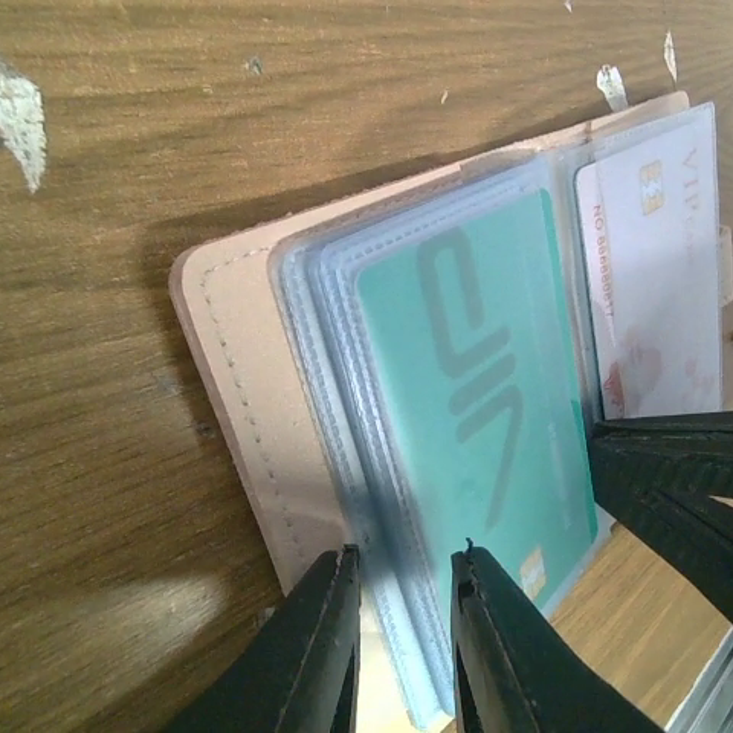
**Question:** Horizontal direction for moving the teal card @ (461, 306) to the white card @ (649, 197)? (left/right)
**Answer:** right

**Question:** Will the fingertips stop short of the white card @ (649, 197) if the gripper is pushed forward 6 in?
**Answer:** no

